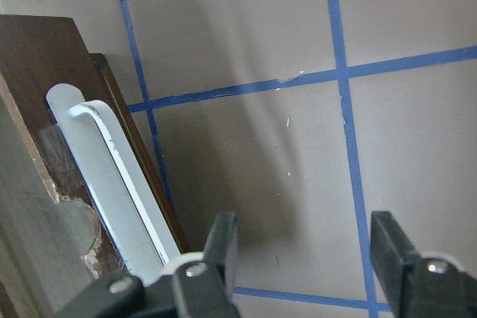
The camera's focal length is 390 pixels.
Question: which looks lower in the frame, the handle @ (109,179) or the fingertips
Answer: the fingertips

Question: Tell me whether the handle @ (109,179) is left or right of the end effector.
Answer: left

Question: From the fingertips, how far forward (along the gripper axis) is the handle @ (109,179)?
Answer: approx. 127 mm

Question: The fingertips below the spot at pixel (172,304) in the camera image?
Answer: no

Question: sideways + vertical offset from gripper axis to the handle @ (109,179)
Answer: left 137 mm; down 21 mm

